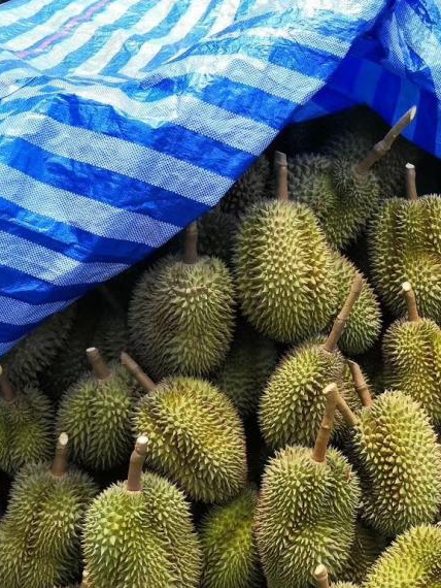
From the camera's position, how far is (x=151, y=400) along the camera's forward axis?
1.94 meters

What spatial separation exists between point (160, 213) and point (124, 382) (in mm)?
439

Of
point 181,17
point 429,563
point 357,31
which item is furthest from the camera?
point 181,17

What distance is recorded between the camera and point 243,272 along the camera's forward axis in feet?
6.68

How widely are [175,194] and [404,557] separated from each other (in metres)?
1.00

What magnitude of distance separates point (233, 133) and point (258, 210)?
0.23 meters

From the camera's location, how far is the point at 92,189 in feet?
6.20

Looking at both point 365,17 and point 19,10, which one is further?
point 19,10

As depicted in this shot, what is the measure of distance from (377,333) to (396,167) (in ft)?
1.84

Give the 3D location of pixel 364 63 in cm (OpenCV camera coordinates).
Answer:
(41, -66, 229)

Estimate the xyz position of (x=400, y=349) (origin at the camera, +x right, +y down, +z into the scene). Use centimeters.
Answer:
(48, 15, 209)

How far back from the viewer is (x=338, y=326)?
76.0 inches

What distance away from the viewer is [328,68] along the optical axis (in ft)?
6.68

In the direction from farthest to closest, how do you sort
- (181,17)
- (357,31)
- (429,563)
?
(181,17)
(357,31)
(429,563)

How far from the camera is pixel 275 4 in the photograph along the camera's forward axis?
8.03 feet

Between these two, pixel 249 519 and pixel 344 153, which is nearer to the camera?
pixel 249 519

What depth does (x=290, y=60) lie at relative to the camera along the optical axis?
202cm

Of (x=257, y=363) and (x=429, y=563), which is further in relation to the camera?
(x=257, y=363)

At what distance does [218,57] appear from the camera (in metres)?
2.03

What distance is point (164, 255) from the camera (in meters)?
2.14

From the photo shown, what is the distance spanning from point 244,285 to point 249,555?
67 centimetres

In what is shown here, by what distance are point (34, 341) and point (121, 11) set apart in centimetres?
123

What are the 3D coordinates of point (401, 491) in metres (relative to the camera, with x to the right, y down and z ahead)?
(0.43, 0.47, 1.84)
